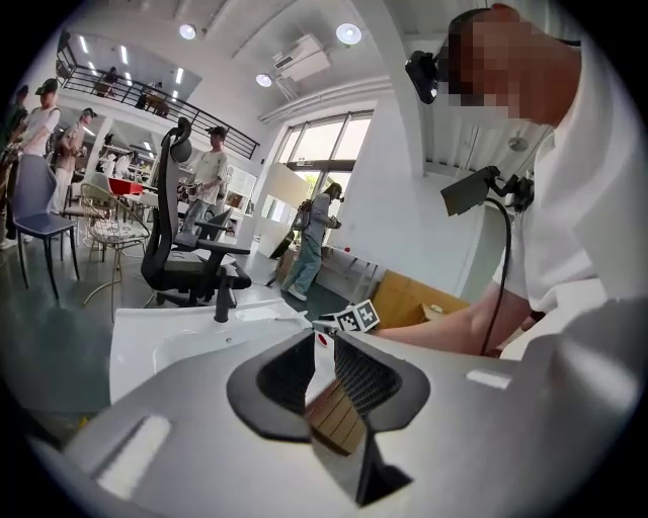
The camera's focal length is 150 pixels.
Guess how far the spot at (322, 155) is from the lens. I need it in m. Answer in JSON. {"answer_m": 3.76}
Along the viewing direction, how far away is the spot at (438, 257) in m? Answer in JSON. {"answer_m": 2.01}
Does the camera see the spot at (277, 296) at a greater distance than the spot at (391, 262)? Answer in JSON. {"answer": false}
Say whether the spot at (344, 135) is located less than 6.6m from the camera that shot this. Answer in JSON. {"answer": true}
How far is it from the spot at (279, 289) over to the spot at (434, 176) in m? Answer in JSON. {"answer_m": 3.05}
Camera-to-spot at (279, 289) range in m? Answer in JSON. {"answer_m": 2.02}
